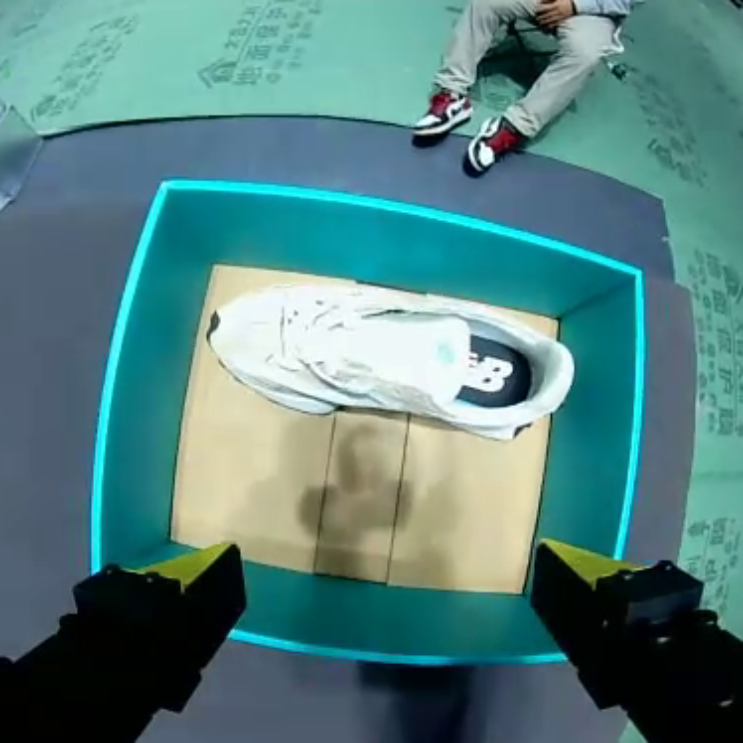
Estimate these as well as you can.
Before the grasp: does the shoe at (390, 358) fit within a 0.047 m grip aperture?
no
